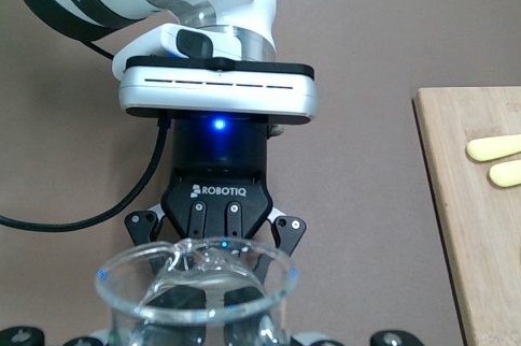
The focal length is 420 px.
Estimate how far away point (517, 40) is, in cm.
47.2
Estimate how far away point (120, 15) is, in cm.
25.8
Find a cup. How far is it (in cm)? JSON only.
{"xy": [200, 337], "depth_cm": 11.2}
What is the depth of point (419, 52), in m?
0.466
